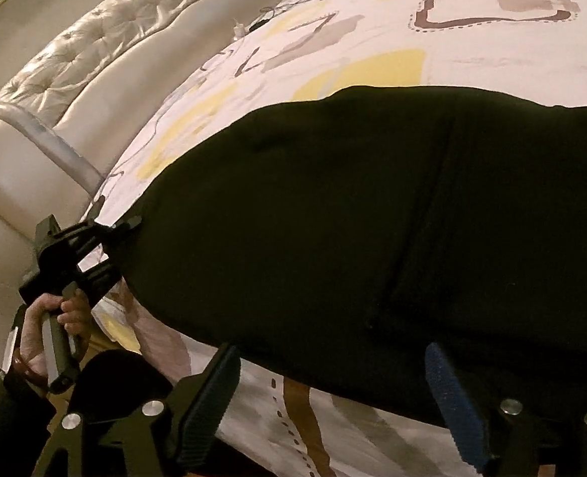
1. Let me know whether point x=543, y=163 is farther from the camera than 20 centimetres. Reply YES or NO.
NO
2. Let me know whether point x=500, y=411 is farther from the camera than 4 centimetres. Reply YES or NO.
YES
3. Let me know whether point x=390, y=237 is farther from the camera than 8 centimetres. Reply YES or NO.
YES
